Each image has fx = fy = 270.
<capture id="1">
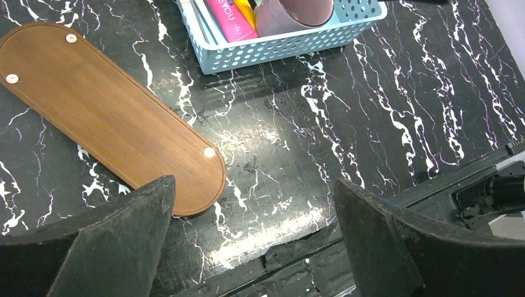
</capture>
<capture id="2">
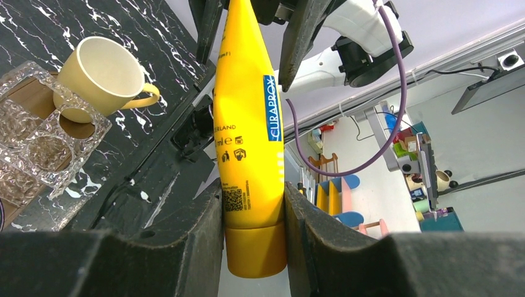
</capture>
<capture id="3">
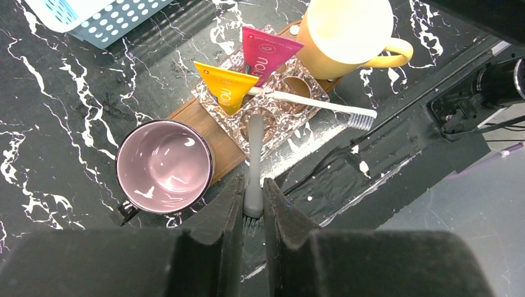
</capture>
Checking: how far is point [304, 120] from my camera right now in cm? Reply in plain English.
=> That's 26.4 centimeters.
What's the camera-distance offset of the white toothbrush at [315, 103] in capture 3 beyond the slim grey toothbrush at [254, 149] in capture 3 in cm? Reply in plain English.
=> About 6.2 centimeters.
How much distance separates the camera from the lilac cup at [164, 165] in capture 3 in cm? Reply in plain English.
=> Estimated at 32.4 centimeters.
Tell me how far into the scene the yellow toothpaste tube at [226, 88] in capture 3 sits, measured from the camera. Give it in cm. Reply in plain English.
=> Depth: 22.2 centimeters.
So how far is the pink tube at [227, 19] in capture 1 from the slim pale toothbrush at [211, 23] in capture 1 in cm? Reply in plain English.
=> 2.6 centimeters or so.
